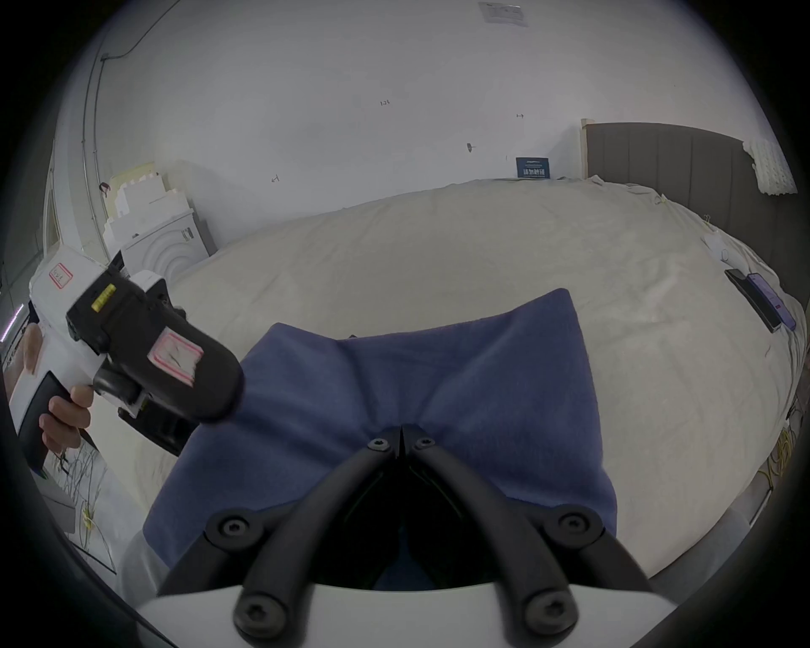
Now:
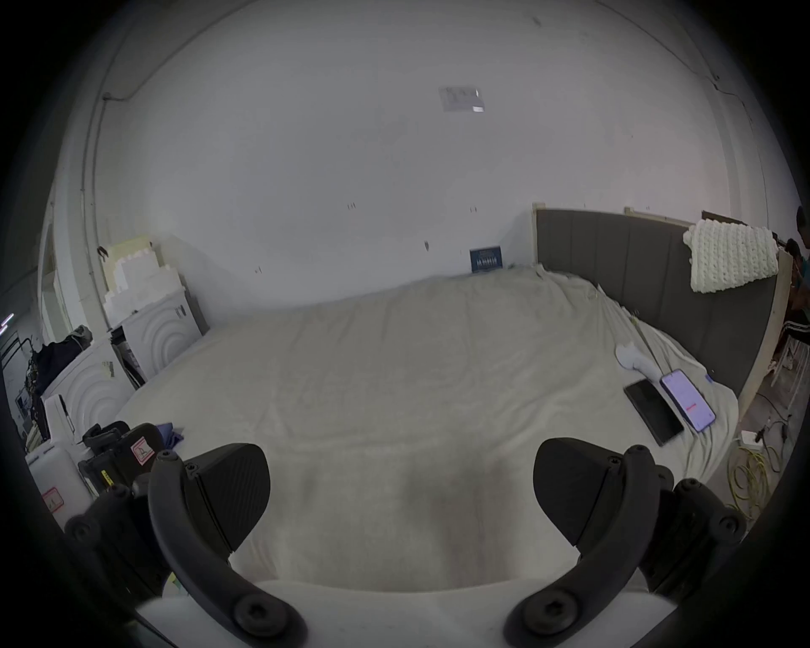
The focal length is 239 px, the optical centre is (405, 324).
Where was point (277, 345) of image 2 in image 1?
[296, 234]
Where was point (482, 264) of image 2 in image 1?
[529, 173]
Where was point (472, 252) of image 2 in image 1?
[519, 159]
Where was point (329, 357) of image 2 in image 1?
[366, 227]
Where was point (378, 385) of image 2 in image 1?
[445, 234]
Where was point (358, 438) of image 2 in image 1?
[431, 280]
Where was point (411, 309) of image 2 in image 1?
[462, 194]
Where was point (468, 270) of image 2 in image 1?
[515, 176]
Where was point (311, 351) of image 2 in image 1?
[340, 227]
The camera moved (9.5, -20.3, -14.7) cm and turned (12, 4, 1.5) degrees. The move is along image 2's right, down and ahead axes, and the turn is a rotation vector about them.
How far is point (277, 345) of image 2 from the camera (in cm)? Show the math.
Same point in image 1: (296, 234)
Lens distortion: too large to triangulate
Depth ≈ 81.2 cm
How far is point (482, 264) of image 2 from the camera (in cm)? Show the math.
Same point in image 1: (529, 173)
Lens distortion: too large to triangulate
Depth ≈ 123.2 cm
